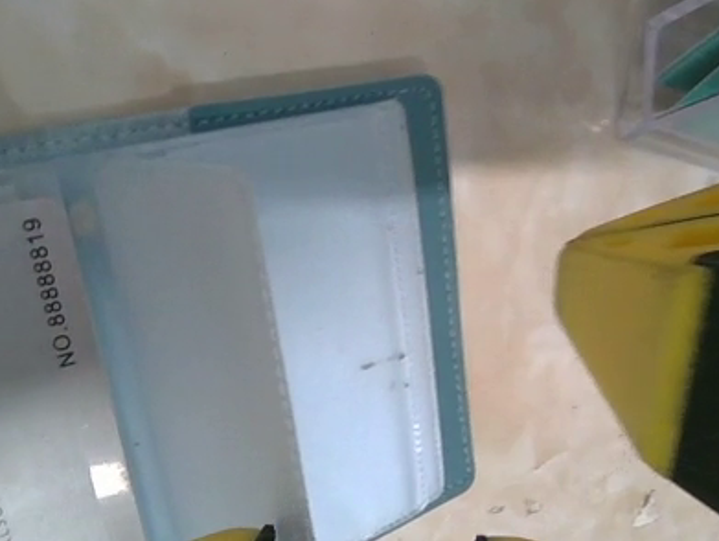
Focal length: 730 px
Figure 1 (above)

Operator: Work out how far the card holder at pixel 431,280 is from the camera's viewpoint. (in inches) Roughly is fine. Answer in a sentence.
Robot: It's about 7 inches away.
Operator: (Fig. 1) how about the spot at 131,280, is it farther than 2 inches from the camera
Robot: yes
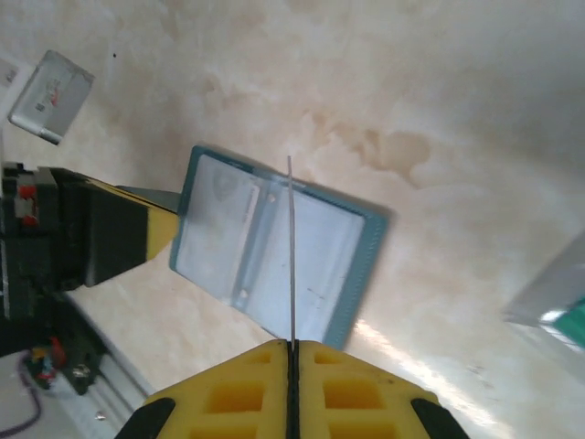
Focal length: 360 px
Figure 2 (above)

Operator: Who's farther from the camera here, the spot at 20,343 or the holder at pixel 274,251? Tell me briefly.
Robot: Farther: the spot at 20,343
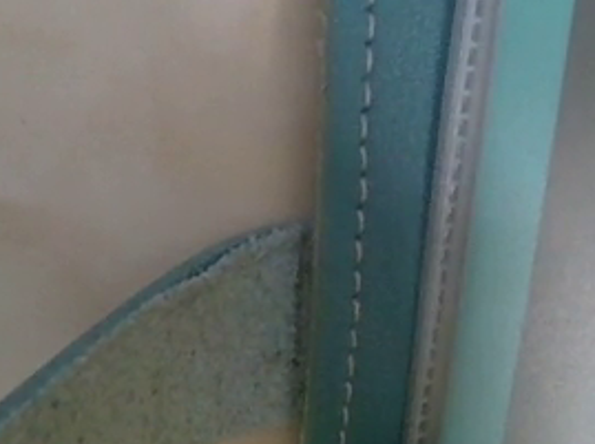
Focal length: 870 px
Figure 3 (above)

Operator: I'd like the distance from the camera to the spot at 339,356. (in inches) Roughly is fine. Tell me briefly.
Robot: Depth: 3 inches.
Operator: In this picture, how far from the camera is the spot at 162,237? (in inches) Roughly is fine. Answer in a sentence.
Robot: It's roughly 3 inches from the lens.
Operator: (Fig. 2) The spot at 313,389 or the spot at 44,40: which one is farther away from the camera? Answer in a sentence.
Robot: The spot at 44,40 is more distant.
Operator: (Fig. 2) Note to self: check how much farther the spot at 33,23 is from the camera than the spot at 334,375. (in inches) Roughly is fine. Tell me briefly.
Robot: Estimated 12 inches.
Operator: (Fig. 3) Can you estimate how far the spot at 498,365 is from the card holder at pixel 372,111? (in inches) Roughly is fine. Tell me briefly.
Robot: 1 inch or so.
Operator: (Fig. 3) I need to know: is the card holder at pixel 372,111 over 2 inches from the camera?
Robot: yes
